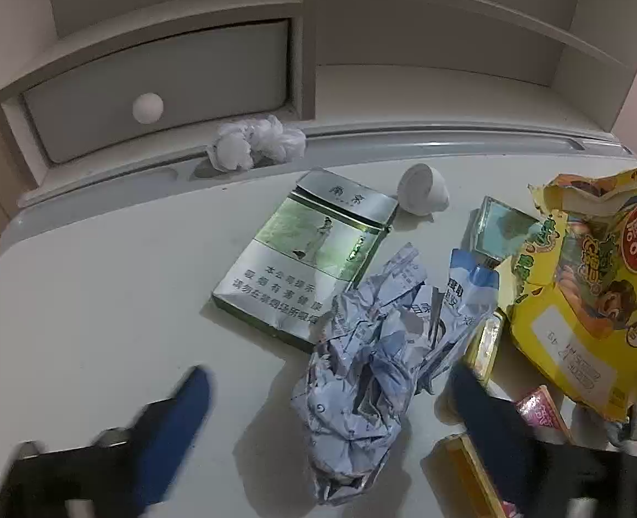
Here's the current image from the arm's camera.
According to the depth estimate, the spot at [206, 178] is 22.0 centimetres from the camera.
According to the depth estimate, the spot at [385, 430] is 8.7 centimetres from the camera.
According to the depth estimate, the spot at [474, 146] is 26.8 centimetres from the camera.
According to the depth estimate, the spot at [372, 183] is 22.1 centimetres from the camera.
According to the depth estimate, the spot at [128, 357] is 13.9 centimetres from the camera.
